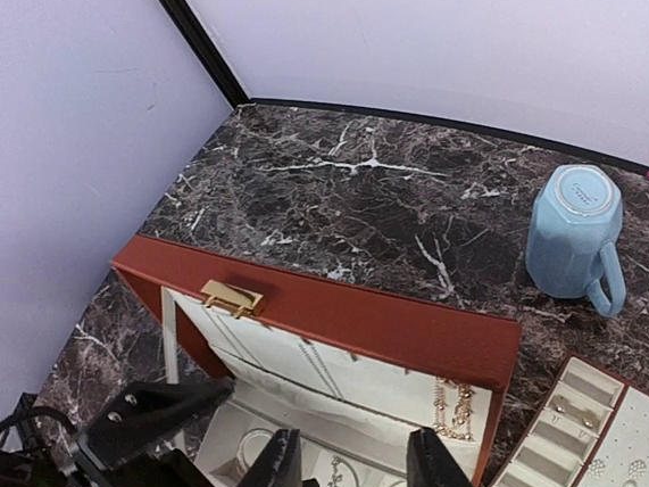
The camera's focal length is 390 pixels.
Input: Out of reach or not: with a 0.4 m straight-line reach from the fingertips, is the light-blue mug at (574, 233) out of reach? Answer in JSON.
Output: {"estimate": false}
Input: To get to the light-blue mug at (574, 233) in this view, which way must the brass clasp at (230, 298) slide, left or right? Answer in JSON.
Output: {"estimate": "right"}
Input: Okay, so there's the brass clasp at (230, 298). Is the light-blue mug at (574, 233) closer to the camera than that, or farther? Answer in JSON.
Output: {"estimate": "farther"}
